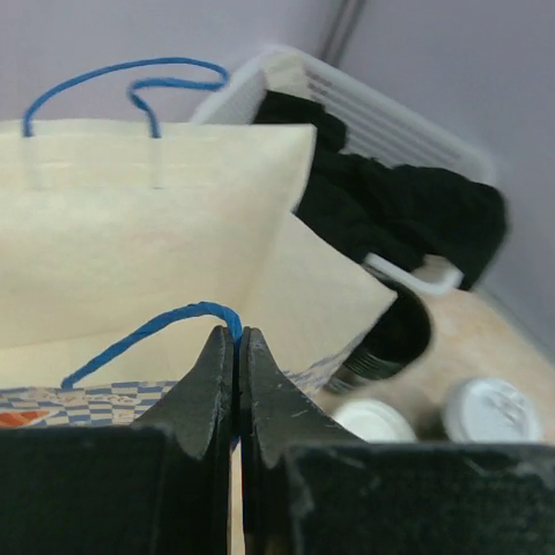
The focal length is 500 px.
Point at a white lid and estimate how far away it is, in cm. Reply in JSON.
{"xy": [490, 413], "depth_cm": 46.5}
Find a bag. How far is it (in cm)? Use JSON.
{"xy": [51, 228], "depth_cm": 34.1}
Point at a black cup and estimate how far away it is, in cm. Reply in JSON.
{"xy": [394, 343], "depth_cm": 49.2}
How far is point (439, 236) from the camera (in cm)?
55.0
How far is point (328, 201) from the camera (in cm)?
59.0
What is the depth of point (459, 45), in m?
0.62
